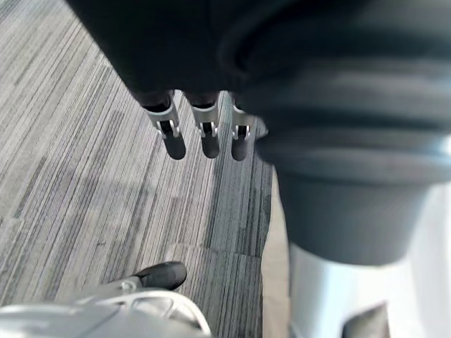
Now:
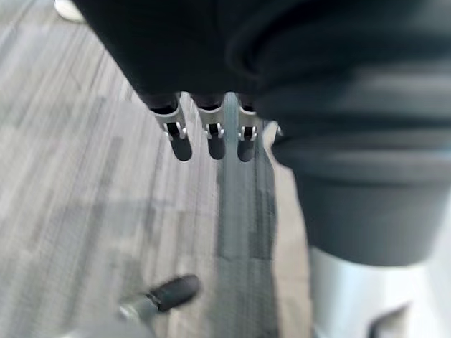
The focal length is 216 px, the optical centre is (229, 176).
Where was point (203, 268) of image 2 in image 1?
[190, 257]
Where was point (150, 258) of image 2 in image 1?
[137, 240]
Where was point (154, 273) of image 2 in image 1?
[140, 256]
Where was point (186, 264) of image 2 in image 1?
[173, 251]
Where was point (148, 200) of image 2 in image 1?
[142, 181]
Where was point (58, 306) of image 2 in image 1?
[36, 277]
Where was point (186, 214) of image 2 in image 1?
[179, 201]
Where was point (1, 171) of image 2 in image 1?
out of view
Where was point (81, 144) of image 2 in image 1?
[80, 114]
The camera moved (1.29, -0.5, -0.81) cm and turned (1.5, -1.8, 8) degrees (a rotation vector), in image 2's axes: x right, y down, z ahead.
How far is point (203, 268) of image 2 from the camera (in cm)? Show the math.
Match in image 1: (190, 257)
Lens distortion: small
Corrected for the turn = (190, 257) rotated by (-1.5, 1.8, -8) degrees = (209, 267)
Disparity in x = 209 − 203 = 6 px, too small to triangulate
Estimated depth ≈ 51.5 cm
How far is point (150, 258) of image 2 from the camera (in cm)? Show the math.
Match in image 1: (137, 240)
Lens distortion: small
Corrected for the turn = (137, 240) rotated by (-1.5, 1.8, -8) degrees = (154, 257)
Disparity in x = 154 − 150 = 4 px, too small to triangulate
Estimated depth ≈ 49.1 cm
